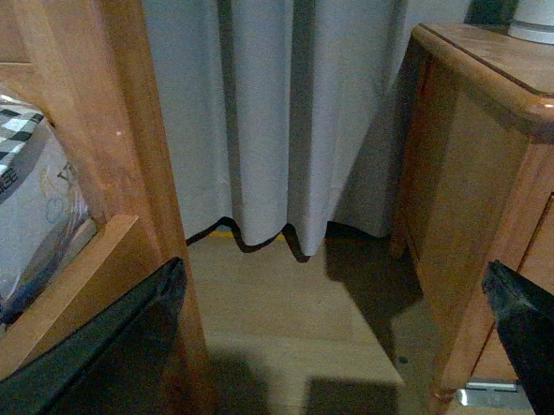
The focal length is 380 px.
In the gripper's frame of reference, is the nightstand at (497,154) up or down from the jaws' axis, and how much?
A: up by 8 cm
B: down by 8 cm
B: down by 8 cm

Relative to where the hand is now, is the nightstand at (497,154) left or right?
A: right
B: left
A: right

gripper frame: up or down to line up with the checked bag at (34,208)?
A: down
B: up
A: down

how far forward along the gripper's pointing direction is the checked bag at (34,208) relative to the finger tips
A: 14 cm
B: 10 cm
A: 14 cm

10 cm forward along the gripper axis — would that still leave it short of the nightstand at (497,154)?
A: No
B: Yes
B: Yes

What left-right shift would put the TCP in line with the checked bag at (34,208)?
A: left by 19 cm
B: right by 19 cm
A: left by 19 cm

